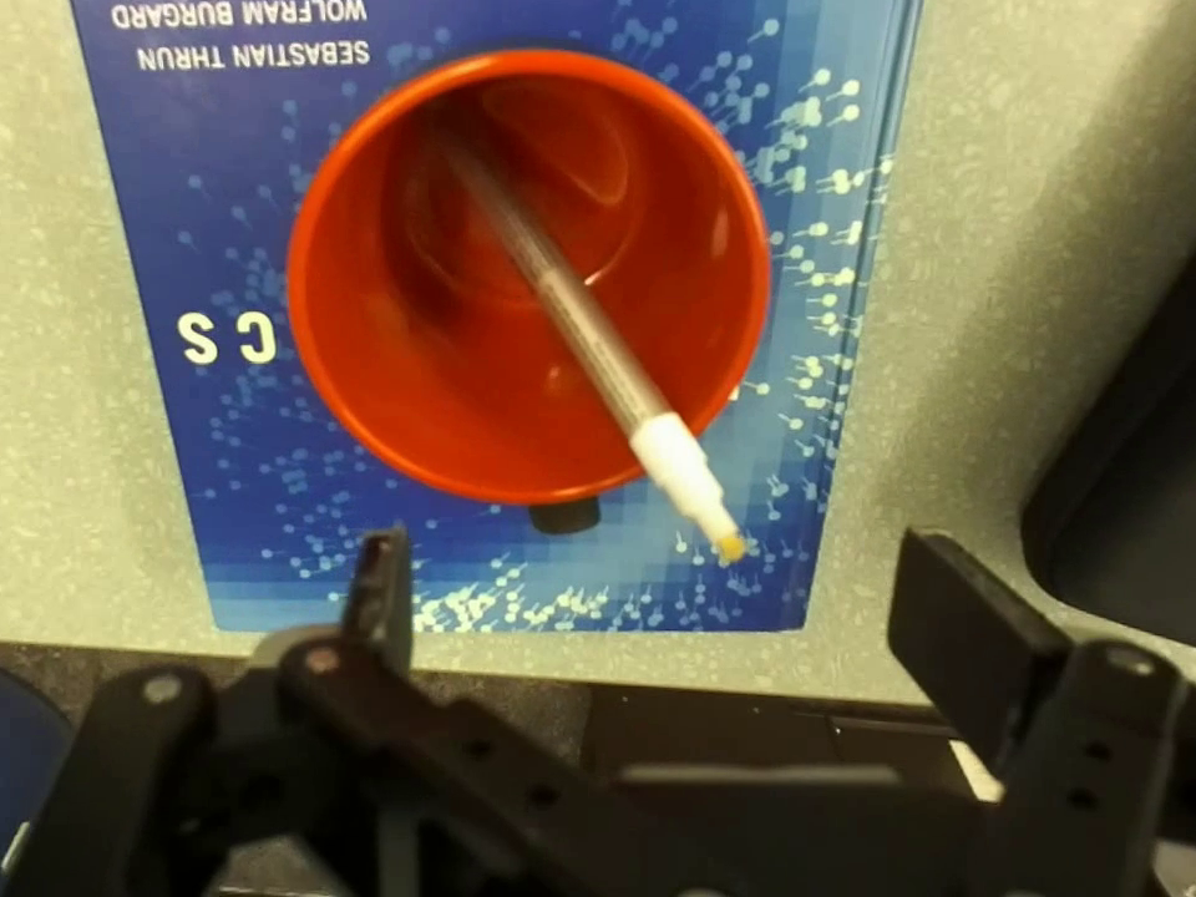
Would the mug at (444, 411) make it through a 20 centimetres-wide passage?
Yes
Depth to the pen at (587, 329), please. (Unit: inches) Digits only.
7.4
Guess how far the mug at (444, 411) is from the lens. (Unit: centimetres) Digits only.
20.9
